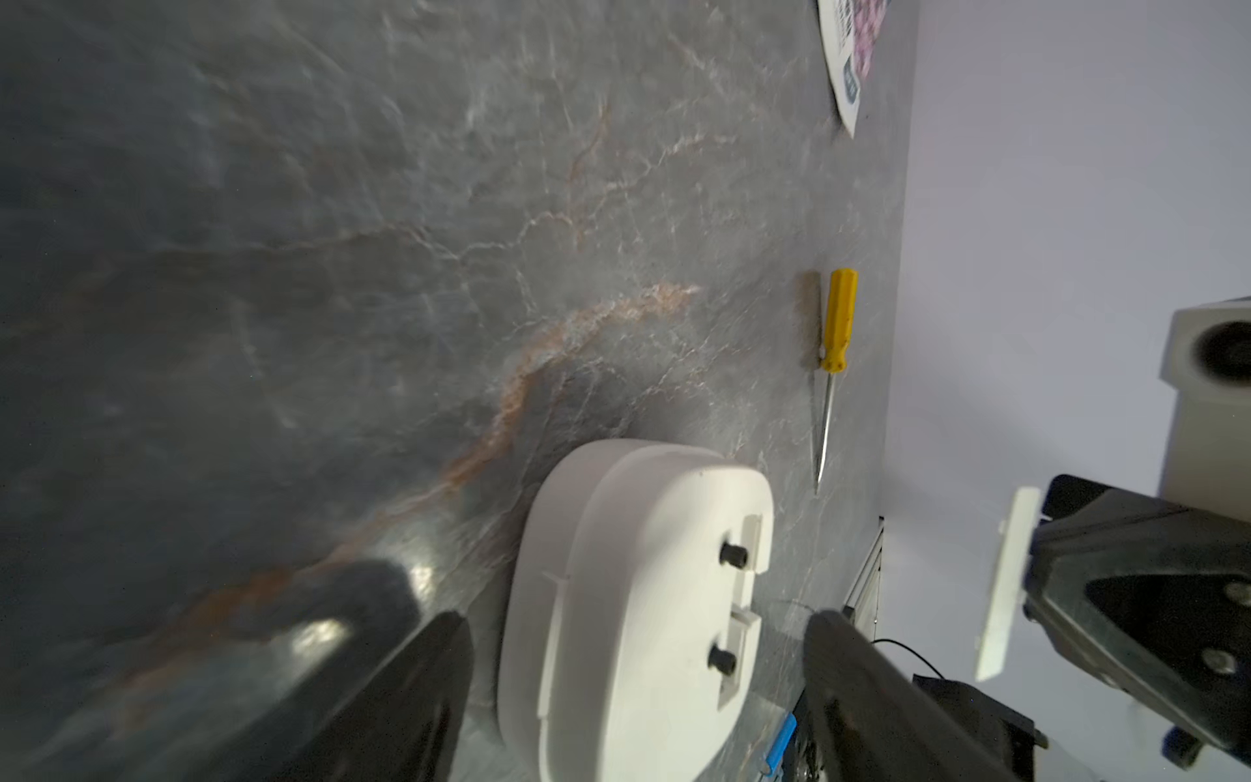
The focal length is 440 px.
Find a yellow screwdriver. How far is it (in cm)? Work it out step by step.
Position in the image: (840, 311)
Opposite edges: (816, 489), (846, 268)
Apparent size = sqrt((846 - 816)^2 + (489 - 268)^2) = 223 px
True size ≈ 15.6 cm
Depth = focal length * true size / apparent size = 440 * 15.6 / 223 = 30.8 cm
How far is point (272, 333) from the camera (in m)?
0.07
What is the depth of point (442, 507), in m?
0.10
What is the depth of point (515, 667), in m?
0.11
